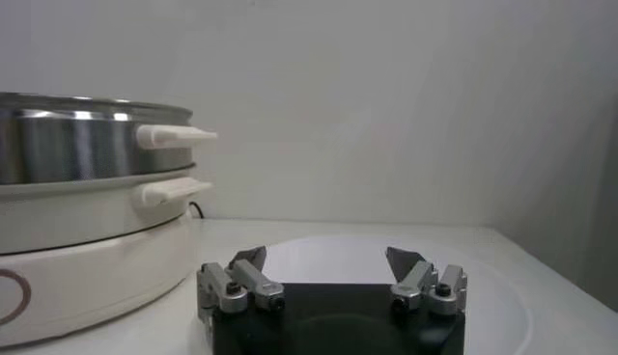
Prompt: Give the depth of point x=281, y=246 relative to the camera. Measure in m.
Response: 0.460 meters.

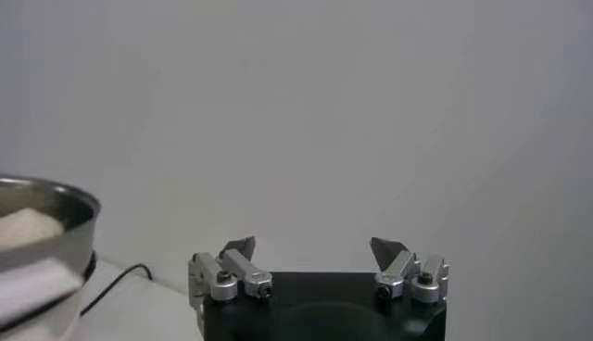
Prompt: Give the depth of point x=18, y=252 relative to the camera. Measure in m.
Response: 0.246 meters.

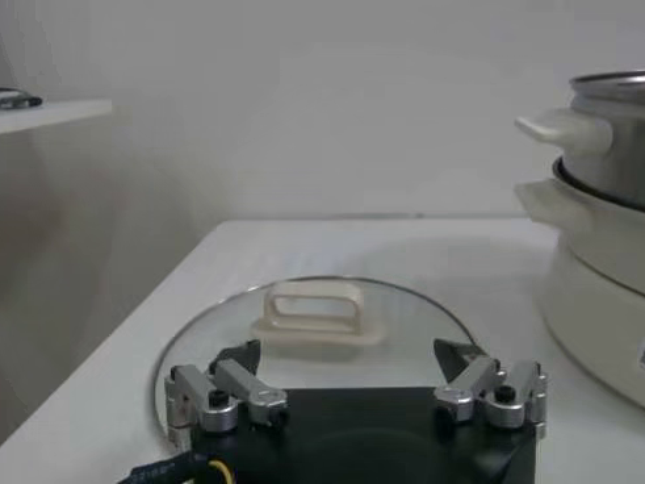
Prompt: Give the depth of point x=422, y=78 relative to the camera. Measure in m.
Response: 0.625 meters.

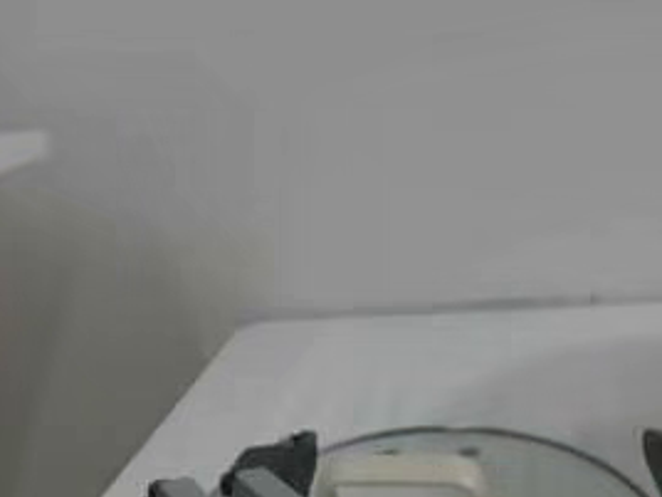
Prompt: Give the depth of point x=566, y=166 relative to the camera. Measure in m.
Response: 0.692 meters.

